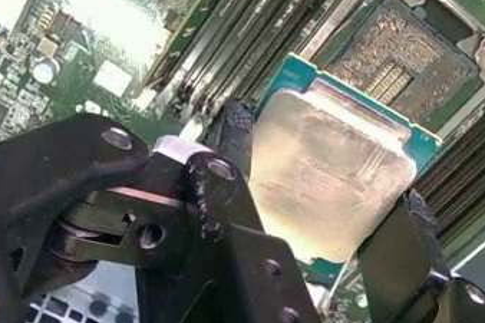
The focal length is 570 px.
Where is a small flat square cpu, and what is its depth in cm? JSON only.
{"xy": [329, 164], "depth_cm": 14.2}
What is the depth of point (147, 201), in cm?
10.3
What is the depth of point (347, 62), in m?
0.23
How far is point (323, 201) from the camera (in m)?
0.15
